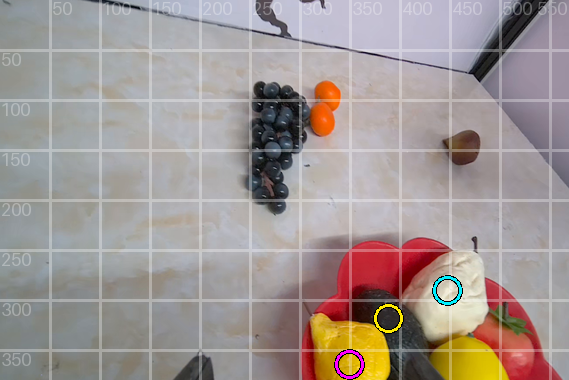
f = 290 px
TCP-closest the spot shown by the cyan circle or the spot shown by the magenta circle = spot shown by the magenta circle
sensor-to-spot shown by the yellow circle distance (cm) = 24
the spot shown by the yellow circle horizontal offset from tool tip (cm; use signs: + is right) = 7
